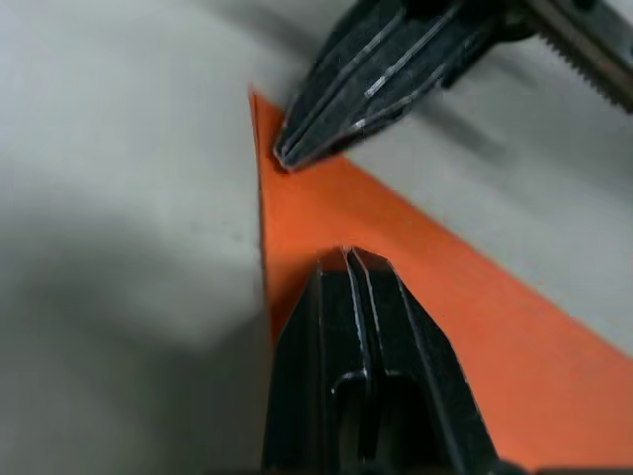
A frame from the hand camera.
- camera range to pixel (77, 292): 84 millimetres.
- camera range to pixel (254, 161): 107 millimetres.
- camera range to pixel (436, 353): 63 millimetres.
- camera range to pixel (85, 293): 85 millimetres.
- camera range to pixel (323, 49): 103 millimetres.
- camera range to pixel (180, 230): 96 millimetres.
